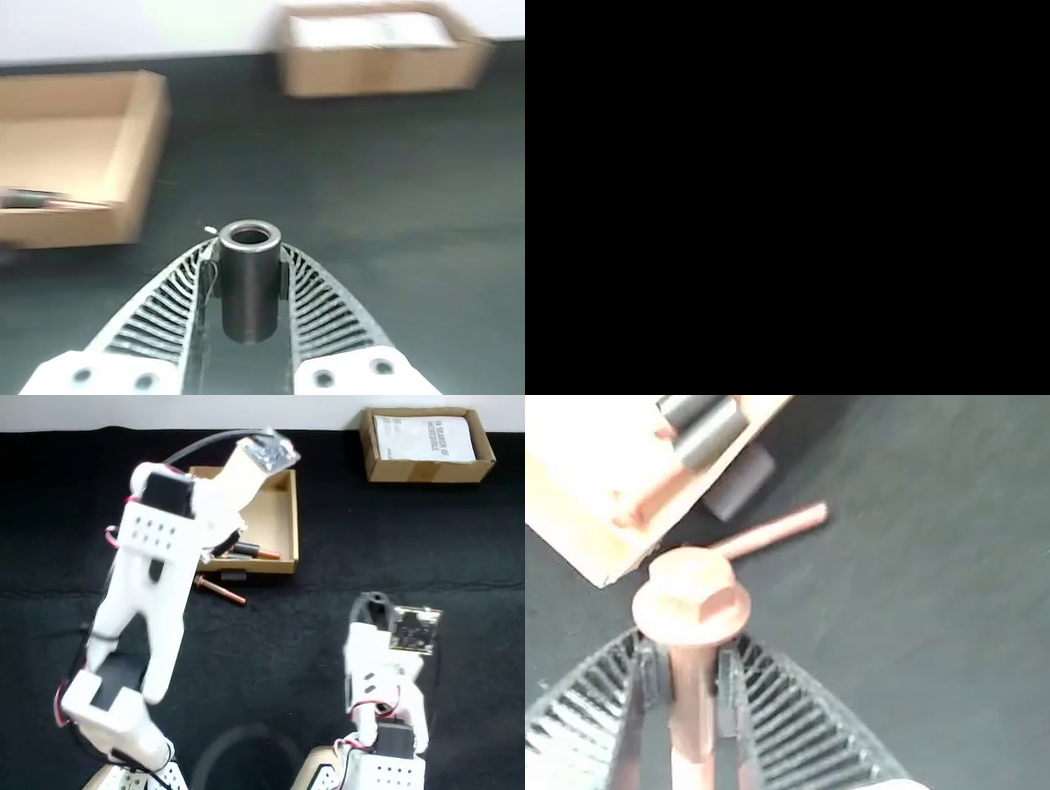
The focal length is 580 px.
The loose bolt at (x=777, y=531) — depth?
0.267m
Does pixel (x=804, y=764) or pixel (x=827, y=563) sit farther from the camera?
Pixel (x=827, y=563)
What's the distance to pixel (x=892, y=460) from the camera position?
0.266m
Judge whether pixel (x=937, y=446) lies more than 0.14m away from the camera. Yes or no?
Yes
